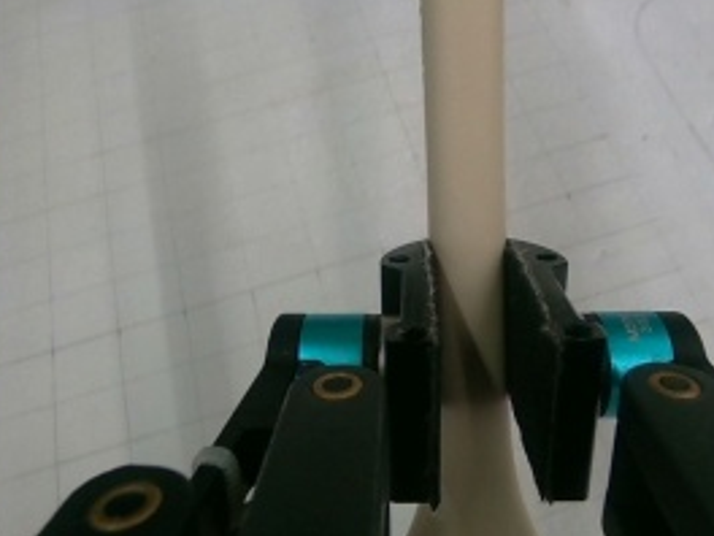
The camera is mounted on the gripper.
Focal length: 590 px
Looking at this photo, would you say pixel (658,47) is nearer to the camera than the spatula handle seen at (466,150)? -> No.
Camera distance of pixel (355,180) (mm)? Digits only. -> 224
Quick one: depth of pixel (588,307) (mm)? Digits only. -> 190
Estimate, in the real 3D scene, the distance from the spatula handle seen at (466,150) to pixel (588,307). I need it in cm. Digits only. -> 12.2
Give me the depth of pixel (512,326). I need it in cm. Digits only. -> 9.7
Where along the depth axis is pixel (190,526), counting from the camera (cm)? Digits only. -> 5.5
